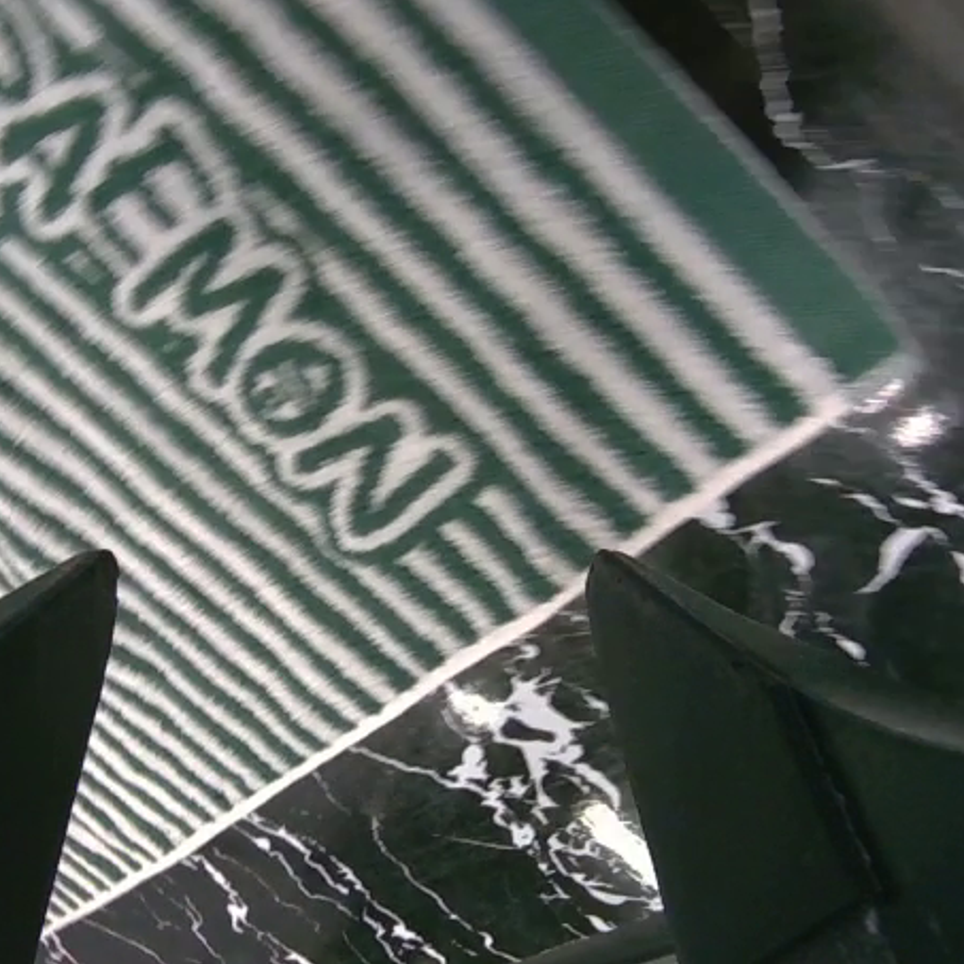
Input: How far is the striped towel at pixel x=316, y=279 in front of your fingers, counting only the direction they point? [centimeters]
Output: It's 9.8 cm.
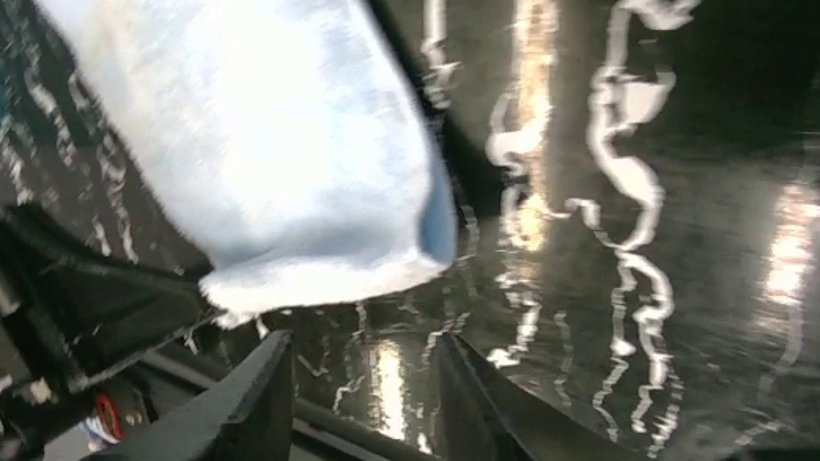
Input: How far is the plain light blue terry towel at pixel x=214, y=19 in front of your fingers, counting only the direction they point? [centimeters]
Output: It's 17.7 cm.
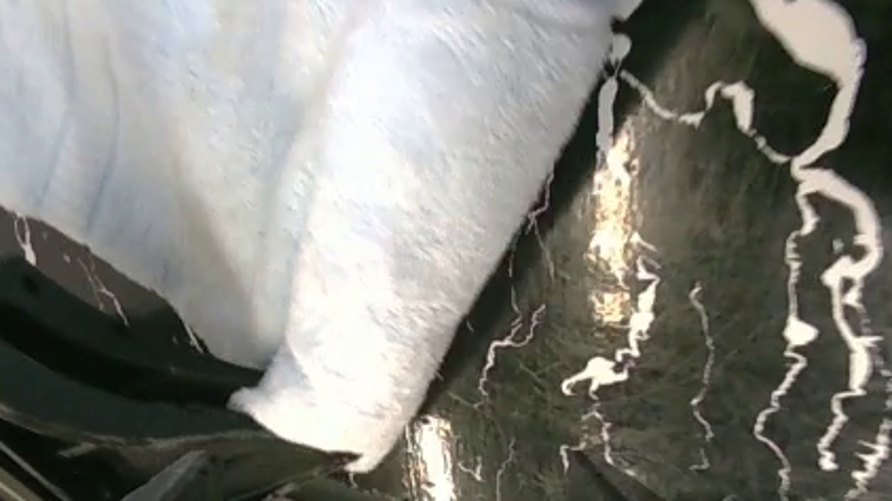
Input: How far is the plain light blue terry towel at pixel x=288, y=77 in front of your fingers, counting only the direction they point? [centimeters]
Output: It's 13.0 cm.
